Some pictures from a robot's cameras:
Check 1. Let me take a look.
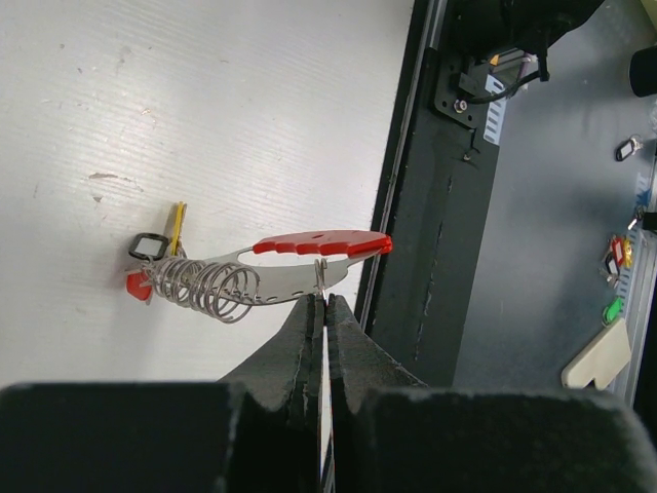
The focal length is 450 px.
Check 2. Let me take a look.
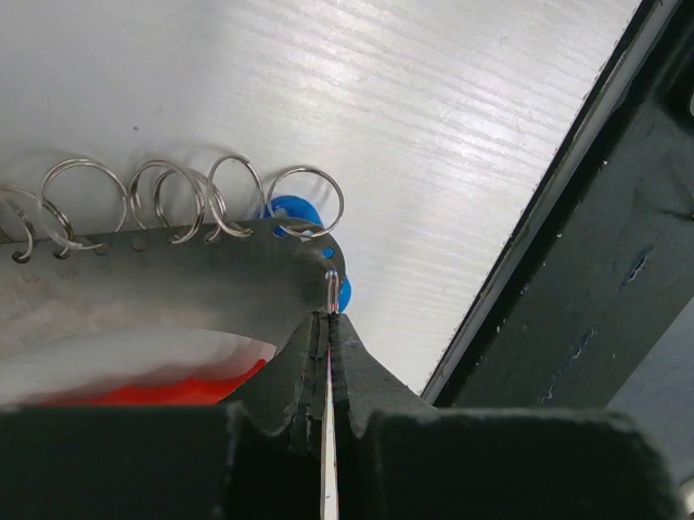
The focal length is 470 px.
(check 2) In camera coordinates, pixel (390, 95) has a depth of 15 cm.
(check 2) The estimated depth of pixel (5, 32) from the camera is 10 cm.
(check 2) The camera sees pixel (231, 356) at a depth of 17 cm.
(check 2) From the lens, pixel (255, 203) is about 15 cm away.
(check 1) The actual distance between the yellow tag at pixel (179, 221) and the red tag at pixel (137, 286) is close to 6 cm.
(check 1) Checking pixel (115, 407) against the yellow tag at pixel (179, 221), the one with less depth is pixel (115, 407).
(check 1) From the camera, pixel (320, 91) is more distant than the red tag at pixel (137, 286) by 8 cm.
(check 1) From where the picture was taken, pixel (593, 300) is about 65 cm away.
